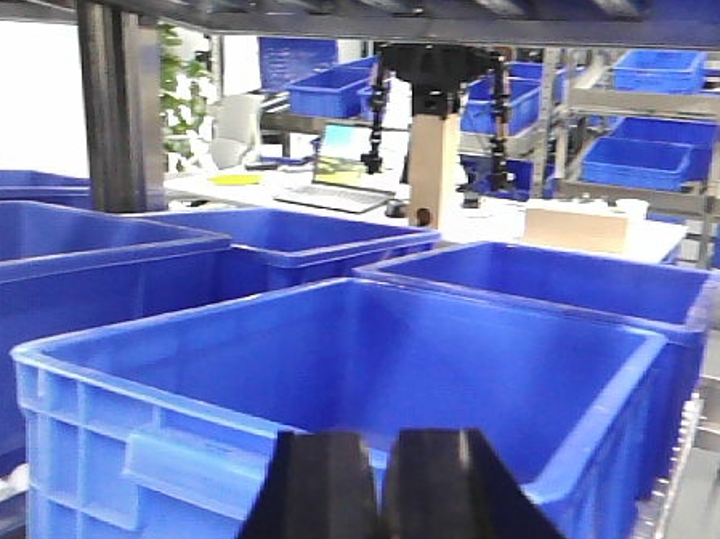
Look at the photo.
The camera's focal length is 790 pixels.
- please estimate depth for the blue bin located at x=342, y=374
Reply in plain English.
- Approximately 30.9 inches.
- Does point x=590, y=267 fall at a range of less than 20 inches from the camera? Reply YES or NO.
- NO
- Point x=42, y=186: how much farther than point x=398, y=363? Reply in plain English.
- Something like 27.0 inches.
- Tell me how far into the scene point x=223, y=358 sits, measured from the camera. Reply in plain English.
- Estimated at 23.9 inches.
